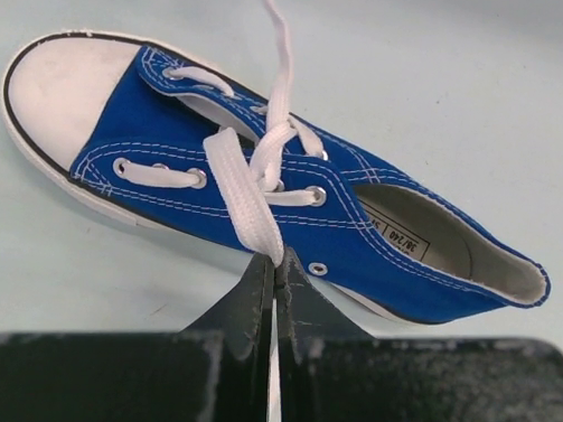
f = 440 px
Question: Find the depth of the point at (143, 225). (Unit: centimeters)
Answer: approximately 21.6 cm

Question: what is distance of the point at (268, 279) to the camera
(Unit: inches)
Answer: approximately 4.5 in

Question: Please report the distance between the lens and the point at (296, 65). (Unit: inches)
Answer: approximately 10.0 in

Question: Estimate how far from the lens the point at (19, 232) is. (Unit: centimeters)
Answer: approximately 22.1 cm

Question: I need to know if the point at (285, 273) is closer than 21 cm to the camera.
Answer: yes

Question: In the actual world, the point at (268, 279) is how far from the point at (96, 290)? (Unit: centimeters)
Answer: approximately 14.3 cm

